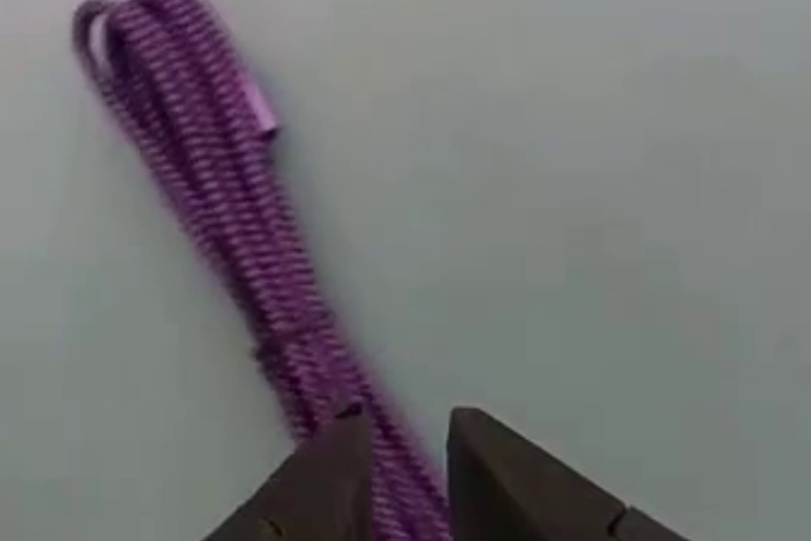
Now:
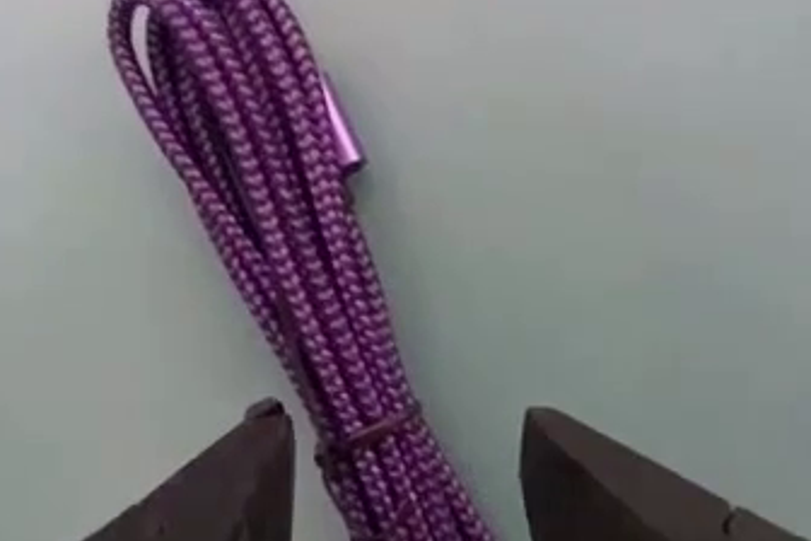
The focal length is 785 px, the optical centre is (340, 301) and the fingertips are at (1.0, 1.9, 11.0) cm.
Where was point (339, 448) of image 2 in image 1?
[270, 344]
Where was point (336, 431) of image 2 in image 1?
[267, 330]
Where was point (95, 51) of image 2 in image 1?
[62, 51]
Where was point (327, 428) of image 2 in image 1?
[260, 331]
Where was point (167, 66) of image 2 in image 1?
[121, 62]
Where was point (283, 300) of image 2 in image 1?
[221, 235]
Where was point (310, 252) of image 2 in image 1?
[239, 195]
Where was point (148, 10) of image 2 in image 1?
[104, 20]
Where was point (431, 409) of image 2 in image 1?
[341, 313]
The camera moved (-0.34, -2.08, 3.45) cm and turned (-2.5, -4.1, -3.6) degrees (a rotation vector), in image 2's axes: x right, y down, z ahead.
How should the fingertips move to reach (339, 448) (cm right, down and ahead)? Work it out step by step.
Same point in image 1: (270, 344)
Lens distortion: small
Without the rotation = (270, 344) rotated by (2.5, 4.1, 3.6) degrees = (325, 307)
Parallax in y = 307 - 448 = -141 px
Pixels from centre = 307 - 301 = 6 px
Depth = (focal length * move down - pixels from centre * move ahead) / parallax = (785 * (-2.08) - 6 * 3.45) / (-141) = (-1632.8 - 20.7) / (-141) = -1653.5 / (-141) = 11.7 cm
Right of the camera = (x - centre x) * depth / focal length = (339 - 340) * 11.7 / 785 = 0.0 cm
Down from the camera = (y - centre y) * depth / focal length = (448 - 301) * 11.7 / 785 = 2.2 cm
Offset = (right, down, depth) - fingertips = (0.0, 2.2, 11.7) - (1.0, 1.9, 11.0) = (-1.0, 0.3, 0.7) cm
If I closed now, would that point be between the fingertips? maybe
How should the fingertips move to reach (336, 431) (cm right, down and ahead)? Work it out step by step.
Same point in image 1: (267, 330)
Lens distortion: small
Without the rotation = (267, 330) rotated by (2.5, 4.1, 3.6) degrees = (323, 293)
Parallax in y = 293 - 431 = -138 px
Pixels from centre = 293 - 301 = -8 px
Depth = (focal length * move down - pixels from centre * move ahead) / parallax = (785 * (-2.08) - (-8) * 3.45) / (-138) = (-1632.8 - (-27.6)) / (-138) = -1605.2 / (-138) = 11.6 cm
Right of the camera = (x - centre x) * depth / focal length = (336 - 340) * 11.6 / 785 = -0.1 cm
Down from the camera = (y - centre y) * depth / focal length = (431 - 301) * 11.6 / 785 = 1.9 cm
Offset = (right, down, depth) - fingertips = (-0.1, 1.9, 11.6) - (1.0, 1.9, 11.0) = (-1.1, 0.0, 0.6) cm
If I closed now, would that point be between the fingertips? maybe
